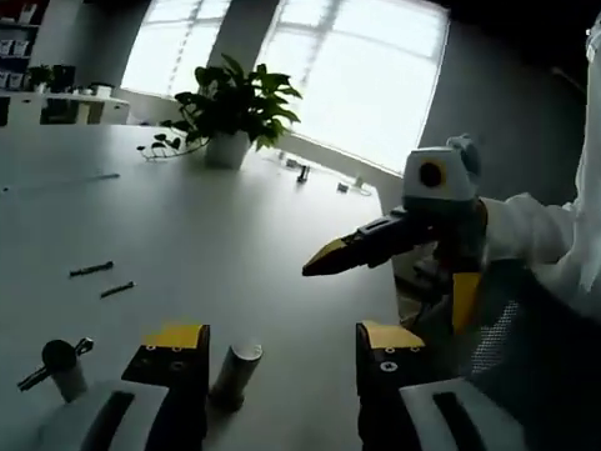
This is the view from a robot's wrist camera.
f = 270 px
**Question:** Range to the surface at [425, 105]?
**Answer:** It's 6.7 feet away.

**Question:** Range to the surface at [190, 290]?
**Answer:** It's 0.8 feet away.

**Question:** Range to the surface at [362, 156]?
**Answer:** It's 7.7 feet away.

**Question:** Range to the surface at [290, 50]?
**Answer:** It's 7.4 feet away.

